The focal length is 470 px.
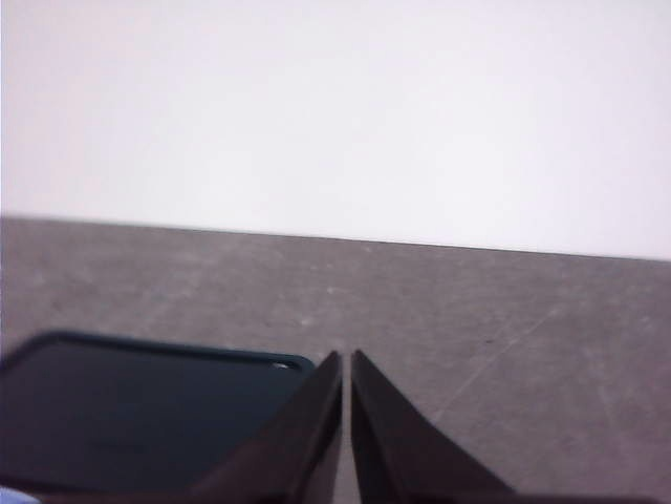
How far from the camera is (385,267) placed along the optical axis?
25.71 inches

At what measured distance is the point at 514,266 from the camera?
679mm

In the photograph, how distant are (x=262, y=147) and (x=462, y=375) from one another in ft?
1.52

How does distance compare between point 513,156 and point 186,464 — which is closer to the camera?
point 186,464

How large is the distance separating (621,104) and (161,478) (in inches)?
27.54

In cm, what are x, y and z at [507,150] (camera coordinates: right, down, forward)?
(23.7, -14.5, 69.0)

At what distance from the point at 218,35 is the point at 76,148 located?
293 mm

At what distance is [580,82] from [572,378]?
16.81 inches

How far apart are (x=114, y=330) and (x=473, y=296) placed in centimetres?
39.6

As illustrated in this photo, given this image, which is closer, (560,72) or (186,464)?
(186,464)

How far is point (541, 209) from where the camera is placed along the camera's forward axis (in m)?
0.71

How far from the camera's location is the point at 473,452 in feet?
1.10

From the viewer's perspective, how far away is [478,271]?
2.149 ft

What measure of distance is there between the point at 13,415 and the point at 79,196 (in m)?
0.52

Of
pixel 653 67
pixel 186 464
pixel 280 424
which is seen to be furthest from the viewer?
pixel 653 67

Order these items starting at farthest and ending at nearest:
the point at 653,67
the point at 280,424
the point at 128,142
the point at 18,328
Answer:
the point at 128,142 > the point at 653,67 > the point at 18,328 > the point at 280,424

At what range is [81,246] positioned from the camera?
67.5 cm

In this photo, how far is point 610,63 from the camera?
25.11 inches

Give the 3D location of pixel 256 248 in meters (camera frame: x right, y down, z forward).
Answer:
(-0.131, -0.004, 0.703)

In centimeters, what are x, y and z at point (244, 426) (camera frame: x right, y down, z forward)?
(-7.1, 12.4, 33.7)

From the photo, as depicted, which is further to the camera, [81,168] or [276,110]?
[81,168]

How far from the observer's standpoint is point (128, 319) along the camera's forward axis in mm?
483

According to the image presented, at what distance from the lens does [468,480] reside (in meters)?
0.07
